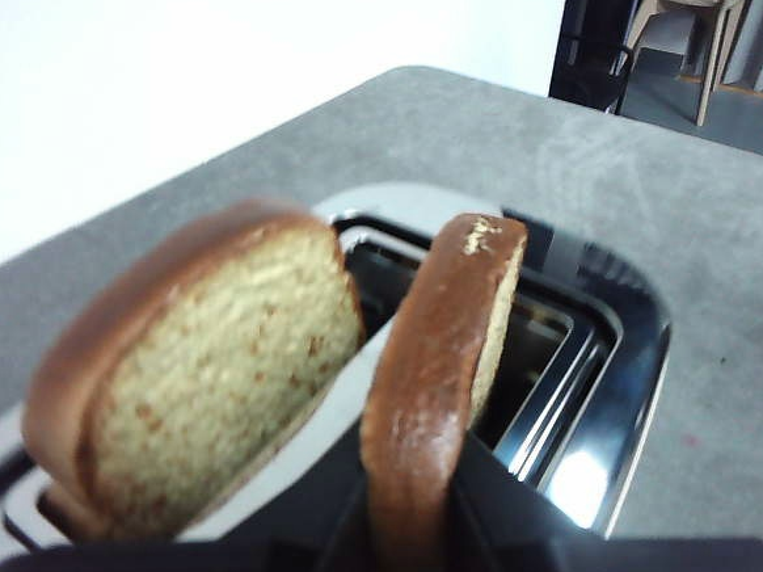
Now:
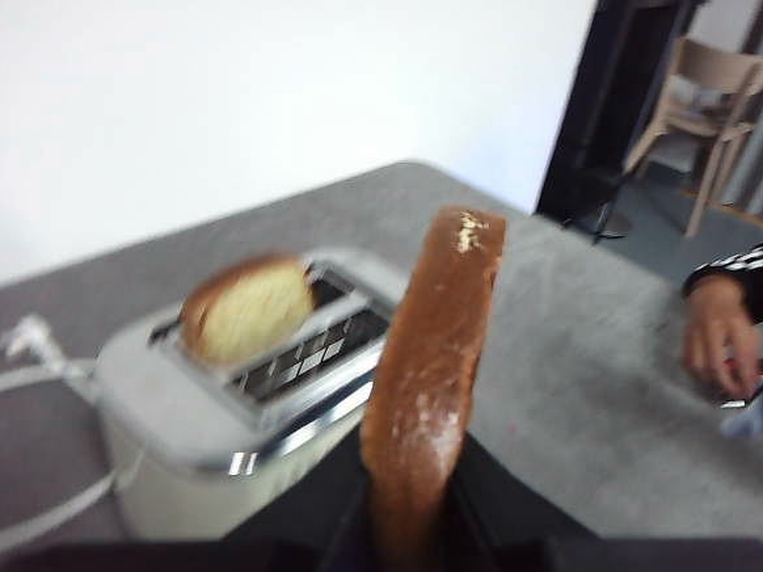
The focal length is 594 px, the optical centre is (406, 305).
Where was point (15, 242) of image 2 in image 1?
out of view
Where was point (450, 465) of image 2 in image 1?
on the gripper
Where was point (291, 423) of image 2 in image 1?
out of view
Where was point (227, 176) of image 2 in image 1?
[159, 116]
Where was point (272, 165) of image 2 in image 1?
[222, 93]
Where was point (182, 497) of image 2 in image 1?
out of view
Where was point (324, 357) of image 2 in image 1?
hidden
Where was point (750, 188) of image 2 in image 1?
[756, 60]
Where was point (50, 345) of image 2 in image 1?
out of view
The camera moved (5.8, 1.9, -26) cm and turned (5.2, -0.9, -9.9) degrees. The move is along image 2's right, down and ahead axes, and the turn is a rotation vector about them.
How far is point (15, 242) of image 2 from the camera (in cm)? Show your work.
Same point in image 1: out of view, so can't triangulate
Estimated depth ≈ 67.5 cm
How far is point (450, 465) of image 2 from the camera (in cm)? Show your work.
Same point in image 1: it moves with the camera, so can't triangulate
Estimated depth ≈ 9.3 cm
